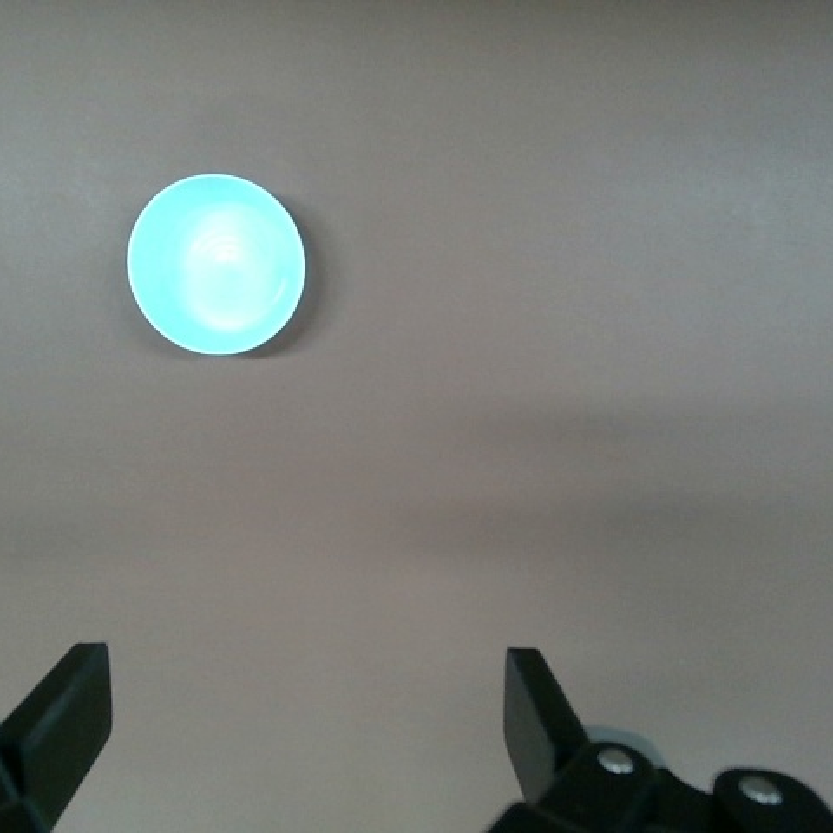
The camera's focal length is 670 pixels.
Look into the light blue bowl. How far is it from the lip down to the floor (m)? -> Approximately 0.03m
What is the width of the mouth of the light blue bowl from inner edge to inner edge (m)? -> Approximately 0.11m
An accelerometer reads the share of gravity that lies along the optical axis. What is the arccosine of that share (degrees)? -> Approximately 11°
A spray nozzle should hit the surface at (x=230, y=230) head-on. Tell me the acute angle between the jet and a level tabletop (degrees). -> Approximately 83°
